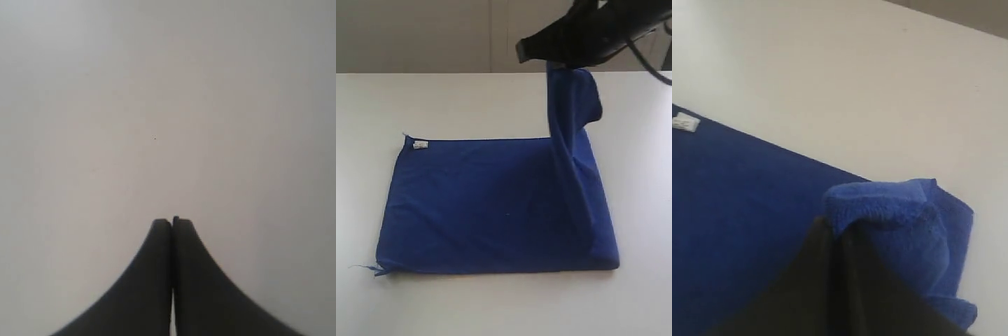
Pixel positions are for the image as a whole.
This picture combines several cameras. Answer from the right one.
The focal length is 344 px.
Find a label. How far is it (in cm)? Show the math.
Location: (684, 124)
Edges: (672, 118), (697, 127)
Apparent span = √((697 − 672)² + (127 − 118)²) = 27 px
True span ≈ 3.3 cm
Depth = focal length × true span ÷ apparent span = 344 × 3.3 ÷ 27 = 42.0 cm
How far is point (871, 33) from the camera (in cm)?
47.2
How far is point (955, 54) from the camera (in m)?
0.46
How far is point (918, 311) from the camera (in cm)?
6.7
